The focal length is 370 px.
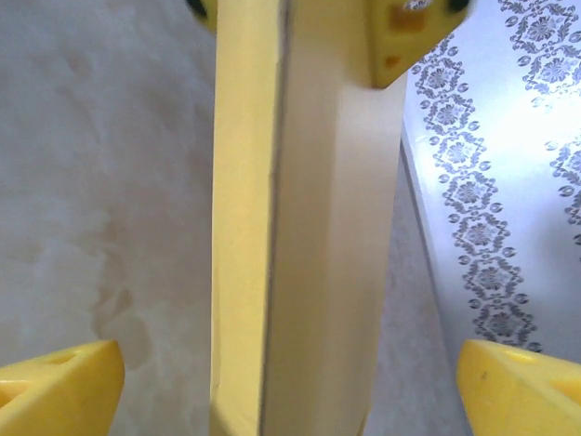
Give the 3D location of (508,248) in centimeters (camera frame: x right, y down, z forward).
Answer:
(28.3, 4.0, 47.1)

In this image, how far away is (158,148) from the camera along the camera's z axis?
226mm

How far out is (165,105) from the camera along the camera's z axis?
0.238 metres

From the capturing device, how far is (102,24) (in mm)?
218

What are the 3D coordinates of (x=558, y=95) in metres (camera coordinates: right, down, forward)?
(0.332, -0.152, 0.451)

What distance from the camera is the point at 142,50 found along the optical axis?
23.6 cm

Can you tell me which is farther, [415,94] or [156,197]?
[415,94]

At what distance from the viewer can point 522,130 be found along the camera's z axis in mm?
473

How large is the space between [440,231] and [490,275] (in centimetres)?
8.8

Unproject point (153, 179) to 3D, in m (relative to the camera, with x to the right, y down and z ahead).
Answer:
(-0.082, -0.023, 0.218)

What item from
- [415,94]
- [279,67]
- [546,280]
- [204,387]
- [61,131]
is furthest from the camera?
[415,94]

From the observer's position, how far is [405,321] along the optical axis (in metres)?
0.416

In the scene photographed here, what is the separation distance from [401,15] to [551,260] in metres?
0.466

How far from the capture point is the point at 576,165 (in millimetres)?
434

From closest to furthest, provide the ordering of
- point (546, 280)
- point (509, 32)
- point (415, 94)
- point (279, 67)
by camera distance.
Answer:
point (279, 67)
point (546, 280)
point (509, 32)
point (415, 94)

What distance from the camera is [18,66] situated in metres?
0.176

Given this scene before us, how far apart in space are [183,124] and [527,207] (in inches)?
17.09

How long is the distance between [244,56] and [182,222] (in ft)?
0.569

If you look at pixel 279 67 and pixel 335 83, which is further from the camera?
pixel 335 83

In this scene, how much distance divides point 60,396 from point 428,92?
1.936 feet

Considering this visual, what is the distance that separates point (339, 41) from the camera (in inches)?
3.25

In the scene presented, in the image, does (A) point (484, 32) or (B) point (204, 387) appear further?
(A) point (484, 32)

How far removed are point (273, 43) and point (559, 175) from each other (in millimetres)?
507
